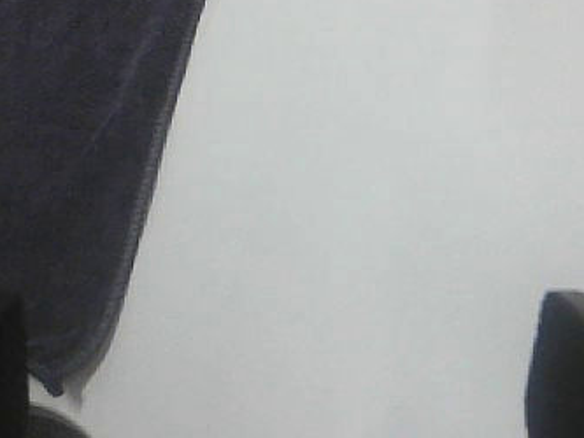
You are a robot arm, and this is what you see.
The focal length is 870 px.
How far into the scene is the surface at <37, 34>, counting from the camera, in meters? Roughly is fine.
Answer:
0.41 meters
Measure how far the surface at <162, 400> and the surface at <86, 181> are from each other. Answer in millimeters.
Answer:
100 millimeters
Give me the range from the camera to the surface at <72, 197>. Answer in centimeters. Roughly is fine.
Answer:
37 centimeters
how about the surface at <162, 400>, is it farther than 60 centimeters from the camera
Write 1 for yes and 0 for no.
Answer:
0
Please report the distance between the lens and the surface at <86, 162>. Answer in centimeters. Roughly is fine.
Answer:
38 centimeters
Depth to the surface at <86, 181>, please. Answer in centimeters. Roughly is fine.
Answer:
38 centimeters
